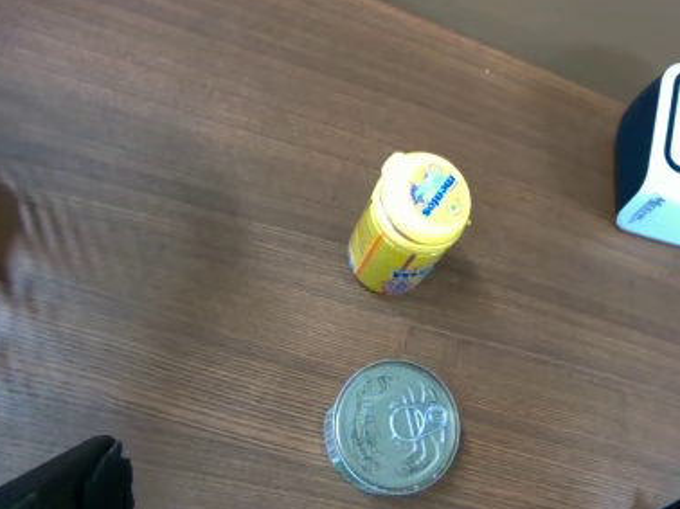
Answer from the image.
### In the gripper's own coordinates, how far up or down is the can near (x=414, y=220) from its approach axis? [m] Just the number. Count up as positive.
-0.047

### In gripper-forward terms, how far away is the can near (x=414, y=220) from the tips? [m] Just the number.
0.221

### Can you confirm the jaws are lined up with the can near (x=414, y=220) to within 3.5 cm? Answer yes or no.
no

